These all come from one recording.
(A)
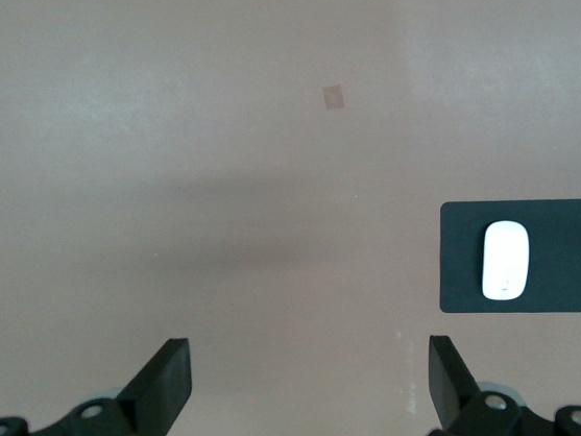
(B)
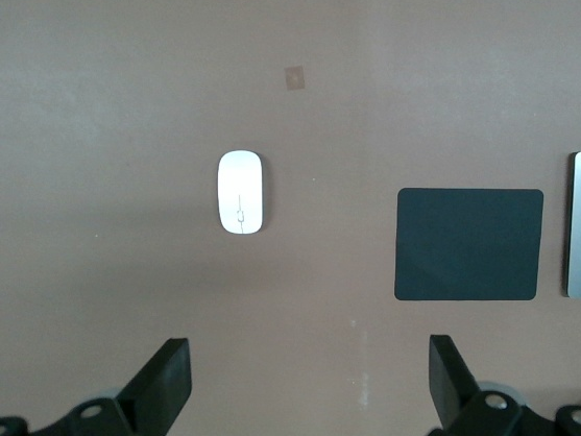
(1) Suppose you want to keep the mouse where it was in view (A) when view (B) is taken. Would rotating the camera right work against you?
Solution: Yes
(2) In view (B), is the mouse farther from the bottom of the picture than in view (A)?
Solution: Yes
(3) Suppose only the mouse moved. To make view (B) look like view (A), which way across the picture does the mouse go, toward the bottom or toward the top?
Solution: Toward the bottom
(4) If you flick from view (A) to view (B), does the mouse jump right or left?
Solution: Left
